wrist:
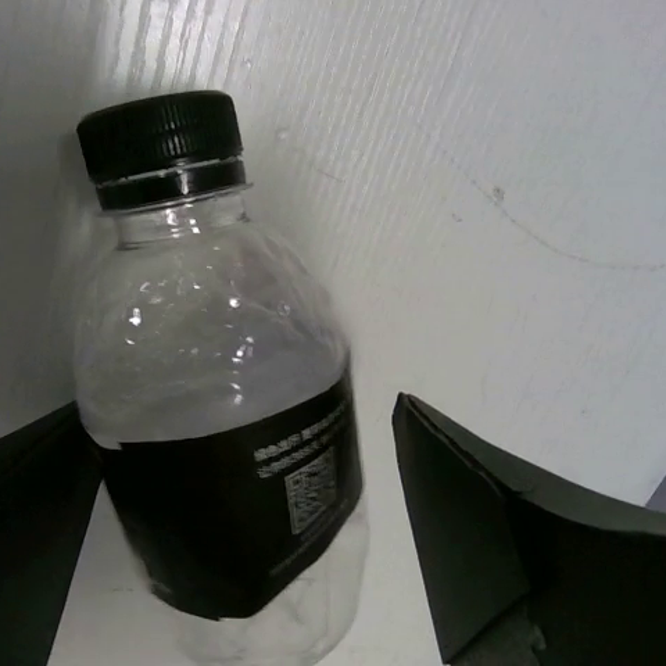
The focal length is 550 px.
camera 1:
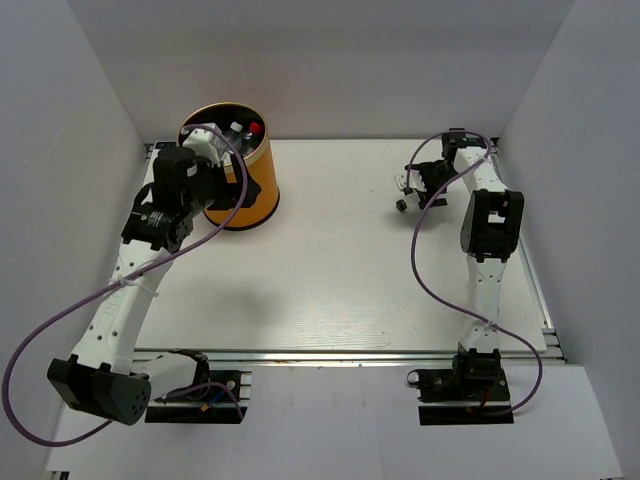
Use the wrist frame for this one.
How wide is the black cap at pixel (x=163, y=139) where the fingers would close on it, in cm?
The black cap at pixel (x=163, y=139) measures 1.7 cm across.
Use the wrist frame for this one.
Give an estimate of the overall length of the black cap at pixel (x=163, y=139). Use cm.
The length of the black cap at pixel (x=163, y=139) is about 2.9 cm.
